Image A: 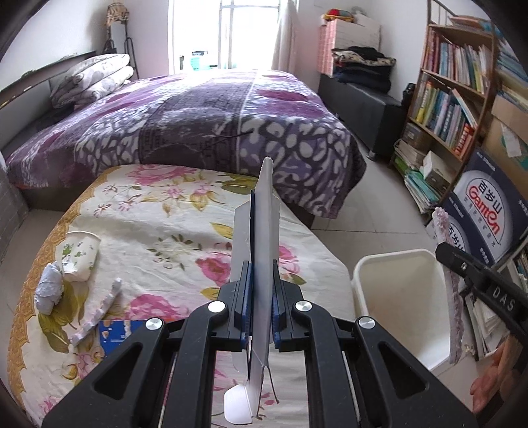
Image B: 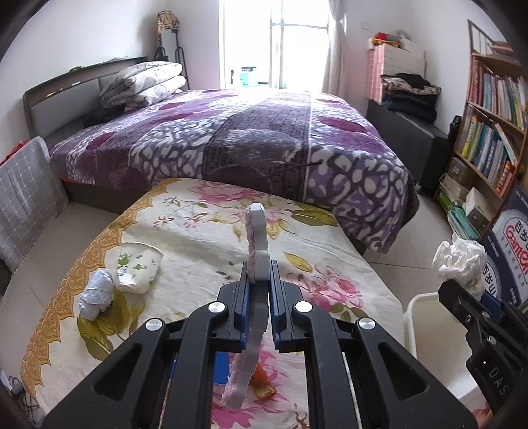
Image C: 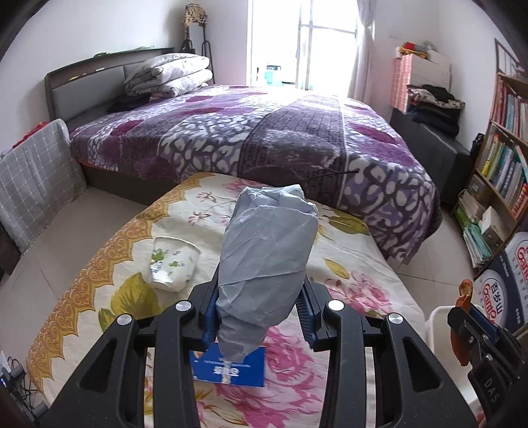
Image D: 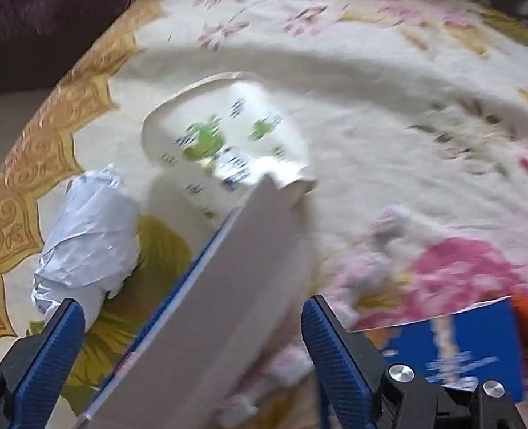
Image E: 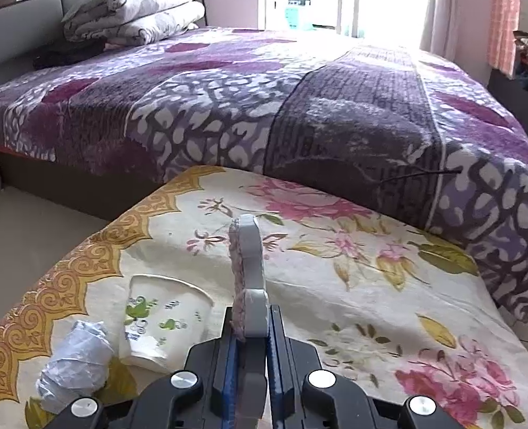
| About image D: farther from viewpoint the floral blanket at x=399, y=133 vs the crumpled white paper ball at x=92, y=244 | floral blanket |
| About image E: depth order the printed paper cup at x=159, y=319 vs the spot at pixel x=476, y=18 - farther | spot at pixel x=476, y=18 |
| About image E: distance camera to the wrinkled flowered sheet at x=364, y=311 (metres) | 0.291 |
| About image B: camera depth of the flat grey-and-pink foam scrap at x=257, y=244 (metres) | 0.109 |
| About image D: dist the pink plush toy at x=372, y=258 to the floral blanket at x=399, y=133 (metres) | 0.089 |
